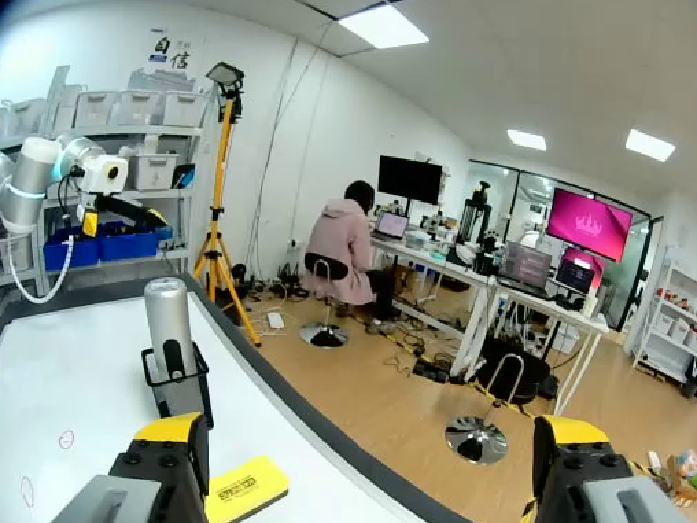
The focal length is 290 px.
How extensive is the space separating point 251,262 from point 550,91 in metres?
3.670

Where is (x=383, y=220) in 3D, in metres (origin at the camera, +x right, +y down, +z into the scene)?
(0.275, -0.330, 2.280)

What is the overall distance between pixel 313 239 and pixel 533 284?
1.503 m

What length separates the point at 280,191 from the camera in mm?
2870

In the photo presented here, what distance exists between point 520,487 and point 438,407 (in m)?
0.719

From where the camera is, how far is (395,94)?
3576mm

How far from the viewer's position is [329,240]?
183.9cm

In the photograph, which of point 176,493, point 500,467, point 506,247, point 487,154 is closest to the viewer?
point 176,493

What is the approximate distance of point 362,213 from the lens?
1.907 metres

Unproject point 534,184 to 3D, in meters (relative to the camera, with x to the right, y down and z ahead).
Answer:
(3.577, -1.623, 4.692)

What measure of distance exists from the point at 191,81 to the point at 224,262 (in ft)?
5.070

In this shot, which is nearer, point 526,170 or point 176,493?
point 176,493

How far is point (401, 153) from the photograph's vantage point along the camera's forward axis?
13.076ft

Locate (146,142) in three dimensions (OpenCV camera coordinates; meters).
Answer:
(-1.425, -0.880, 1.543)

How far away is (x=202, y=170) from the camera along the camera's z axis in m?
2.189

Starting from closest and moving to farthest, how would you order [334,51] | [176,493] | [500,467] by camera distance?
1. [176,493]
2. [500,467]
3. [334,51]

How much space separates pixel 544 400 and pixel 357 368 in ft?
4.691

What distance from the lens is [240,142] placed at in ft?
7.945

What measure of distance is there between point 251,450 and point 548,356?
305.2 centimetres

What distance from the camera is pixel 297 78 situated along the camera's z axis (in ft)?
8.463

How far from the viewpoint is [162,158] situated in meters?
1.501

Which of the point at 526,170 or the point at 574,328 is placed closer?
the point at 574,328

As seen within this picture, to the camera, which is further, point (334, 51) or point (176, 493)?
point (334, 51)
